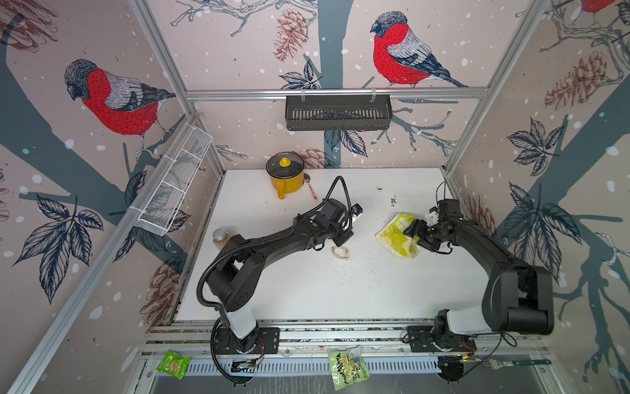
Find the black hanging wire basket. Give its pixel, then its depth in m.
(336, 114), 1.062 m
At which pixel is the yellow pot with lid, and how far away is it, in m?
(285, 169), 1.104 m
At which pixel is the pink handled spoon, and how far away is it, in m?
(306, 177), 1.187 m
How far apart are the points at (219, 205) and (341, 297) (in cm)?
68.7
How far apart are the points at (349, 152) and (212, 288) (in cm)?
89.5
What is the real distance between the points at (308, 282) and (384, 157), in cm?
71.7
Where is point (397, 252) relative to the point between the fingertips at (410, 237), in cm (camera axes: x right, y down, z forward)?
-4.6, 5.8, 0.4
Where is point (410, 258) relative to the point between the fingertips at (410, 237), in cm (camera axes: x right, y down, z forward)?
0.9, 8.6, 2.3
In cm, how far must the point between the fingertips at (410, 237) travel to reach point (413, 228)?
9.4
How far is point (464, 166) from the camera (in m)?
1.188
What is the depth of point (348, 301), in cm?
84.2
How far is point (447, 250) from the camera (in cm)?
74.4
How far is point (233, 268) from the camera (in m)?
0.502
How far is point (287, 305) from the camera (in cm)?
84.6
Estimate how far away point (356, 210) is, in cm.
77.6
